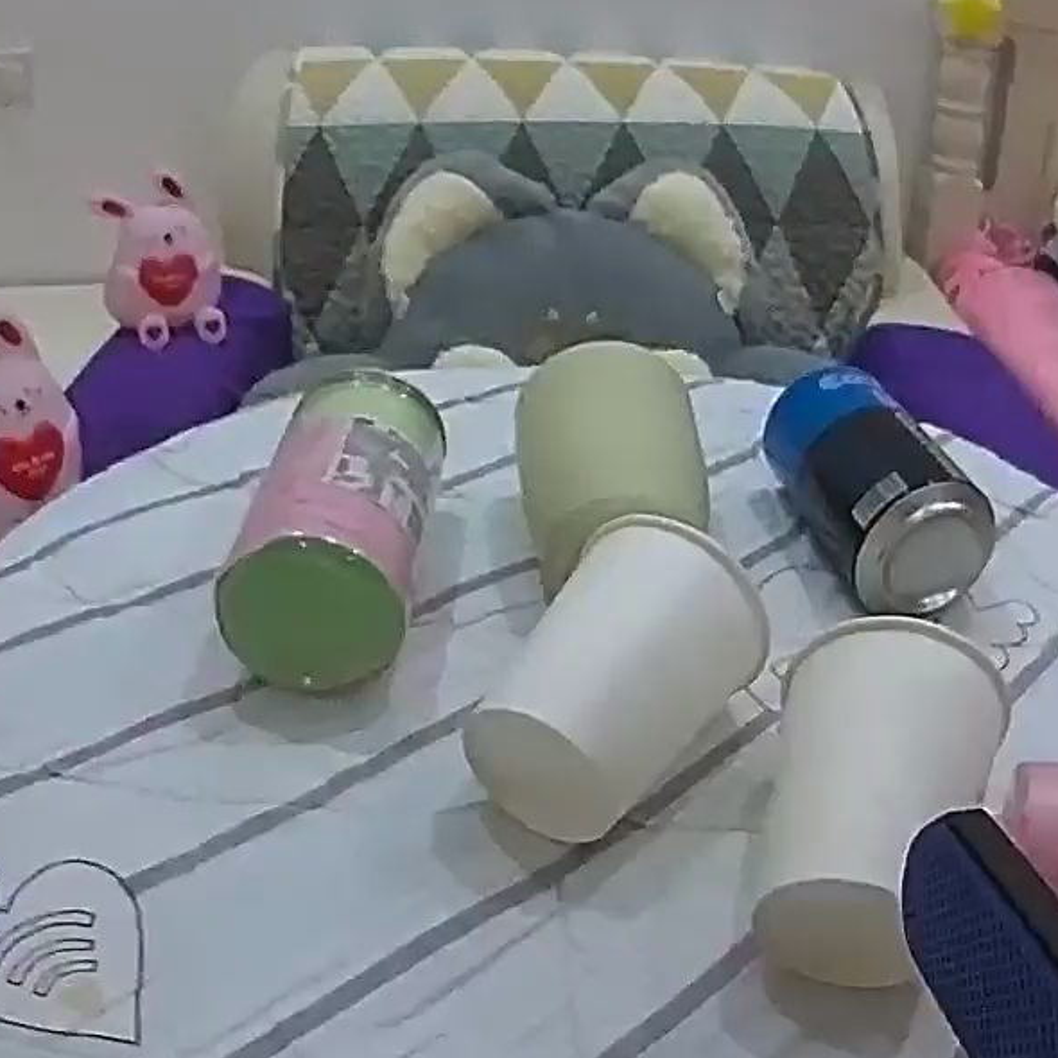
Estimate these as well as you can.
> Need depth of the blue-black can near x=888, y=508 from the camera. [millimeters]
394 millimeters
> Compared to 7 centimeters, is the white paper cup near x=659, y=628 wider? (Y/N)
N
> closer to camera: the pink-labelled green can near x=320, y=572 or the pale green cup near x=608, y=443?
the pink-labelled green can
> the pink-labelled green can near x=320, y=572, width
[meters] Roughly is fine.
0.06 meters
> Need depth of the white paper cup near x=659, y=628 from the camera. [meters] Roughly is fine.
0.32 meters
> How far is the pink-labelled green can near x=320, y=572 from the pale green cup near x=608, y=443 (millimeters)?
126 millimeters
